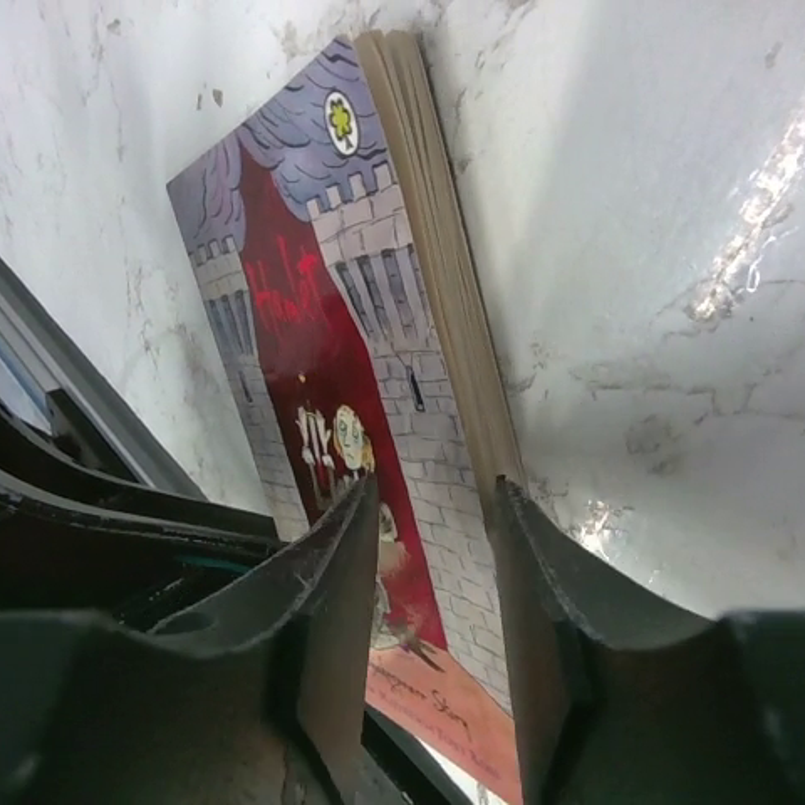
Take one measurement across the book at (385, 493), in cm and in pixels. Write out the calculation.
True size: about 20.0 cm
Endpoints: (286, 86), (450, 758)
Size in the image = sqrt((450 - 286)^2 + (758 - 86)^2) = 692 px
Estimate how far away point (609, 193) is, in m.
0.120
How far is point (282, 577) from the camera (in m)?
0.091
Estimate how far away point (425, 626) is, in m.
0.192
